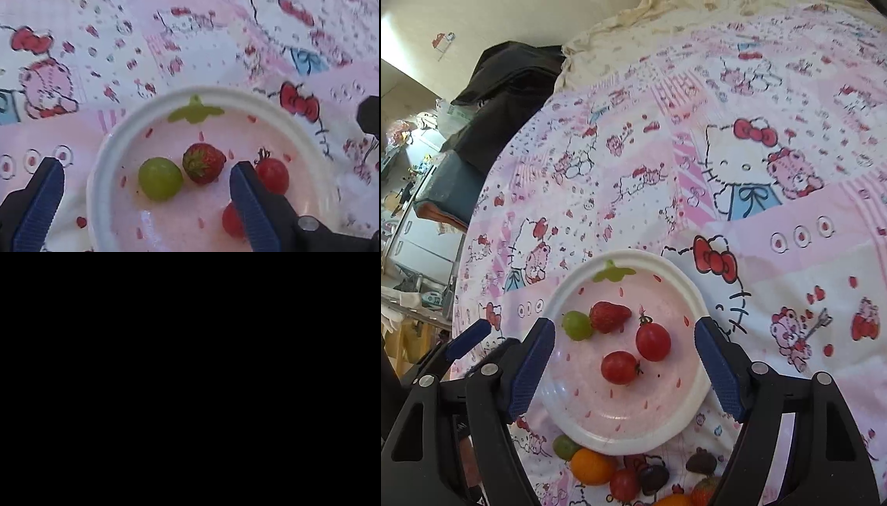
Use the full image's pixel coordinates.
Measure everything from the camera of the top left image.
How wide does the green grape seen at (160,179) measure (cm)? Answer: In reality, the green grape seen at (160,179) is 3.3cm wide.
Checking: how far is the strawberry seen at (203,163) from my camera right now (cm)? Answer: The camera is separated from the strawberry seen at (203,163) by 20.6cm.
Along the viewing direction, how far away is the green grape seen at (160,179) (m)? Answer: The distance from the camera to the green grape seen at (160,179) is 0.196m.
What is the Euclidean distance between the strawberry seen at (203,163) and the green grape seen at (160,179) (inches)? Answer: distance from the strawberry seen at (203,163) to the green grape seen at (160,179) is roughly 1.3in
